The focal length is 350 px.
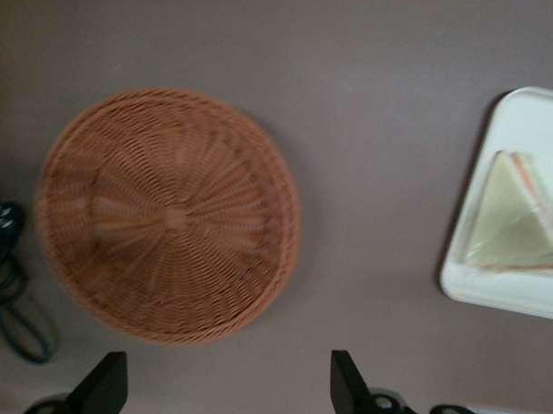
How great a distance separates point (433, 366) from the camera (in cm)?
47.9

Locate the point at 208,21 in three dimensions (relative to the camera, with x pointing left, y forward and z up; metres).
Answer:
(0.078, 0.408, 0.213)

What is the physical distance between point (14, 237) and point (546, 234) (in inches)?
26.56

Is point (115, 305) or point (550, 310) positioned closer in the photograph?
point (115, 305)

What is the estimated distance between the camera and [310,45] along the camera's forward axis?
41.0 cm

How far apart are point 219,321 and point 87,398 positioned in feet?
1.096

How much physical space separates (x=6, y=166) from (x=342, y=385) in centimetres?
49.2

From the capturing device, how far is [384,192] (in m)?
0.439

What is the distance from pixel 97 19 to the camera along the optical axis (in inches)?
16.15

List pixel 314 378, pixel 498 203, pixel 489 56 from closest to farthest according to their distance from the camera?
1. pixel 489 56
2. pixel 498 203
3. pixel 314 378

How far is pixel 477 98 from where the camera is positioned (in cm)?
41.7

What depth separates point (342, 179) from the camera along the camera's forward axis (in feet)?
1.433

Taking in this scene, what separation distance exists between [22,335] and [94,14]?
429mm

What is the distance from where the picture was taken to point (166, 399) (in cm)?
49.6

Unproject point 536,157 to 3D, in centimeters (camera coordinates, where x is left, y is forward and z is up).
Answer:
(-31.6, 42.7, 6.0)

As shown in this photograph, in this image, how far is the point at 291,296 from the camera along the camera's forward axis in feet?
1.524

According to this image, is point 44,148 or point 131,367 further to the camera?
point 131,367

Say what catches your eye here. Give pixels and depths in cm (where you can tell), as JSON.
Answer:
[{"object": "sandwich", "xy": [517, 217], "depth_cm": 43.9}, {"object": "tray", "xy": [531, 126], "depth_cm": 42.1}, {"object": "black cable", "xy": [7, 291]}, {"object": "basket", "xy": [166, 217], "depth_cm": 43.9}]
